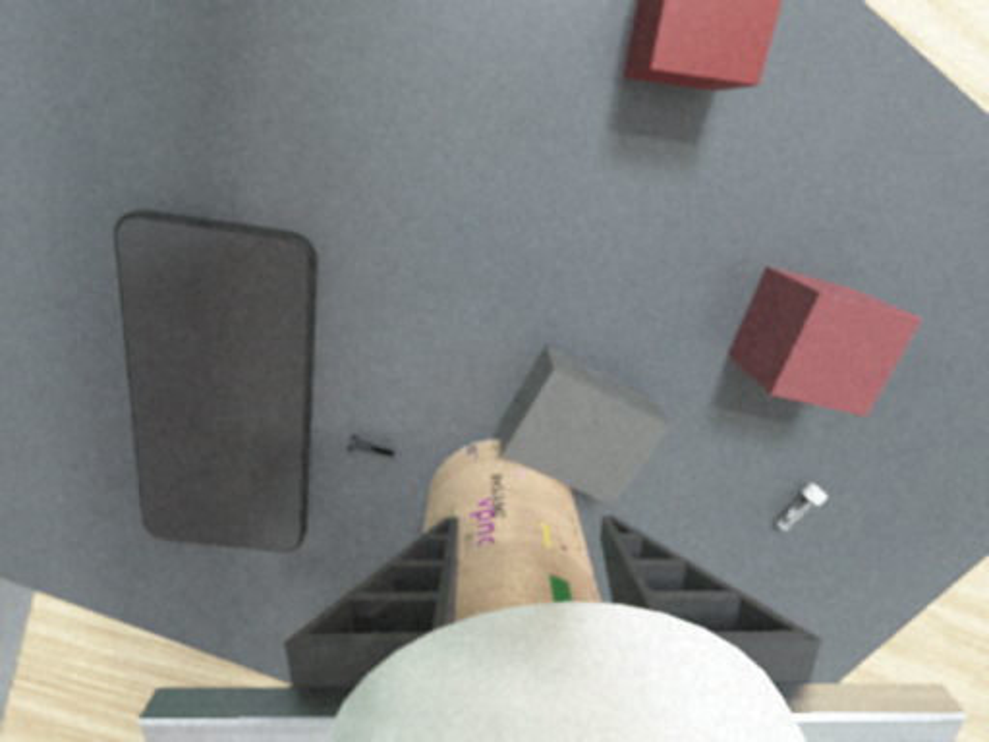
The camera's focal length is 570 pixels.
- What left-right shift would put the TCP in line with the block near column 819, row 341? In inches, please.
= right: 4.2
- Would the gripper have to move left or right to meet point column 541, row 279?
= right
- sideways offset point column 692, row 458 vs gripper
In inches, please.
= right: 3.4
- my fingertips and the block near column 580, row 426: how far apart? In inches, please.
= 3.9
- How much do the fingers need to go left or right to get in line with point column 545, row 356? In inches, please.
= right: 0.5
- how far is the block near column 702, row 43 away from the gripper tips
In inches, please.
= 5.8
- How far to go forward till I'm level with point column 692, row 458? In inches, please.
= 4.8
- left or right of the jaws: the bolt near column 367, row 447
= left
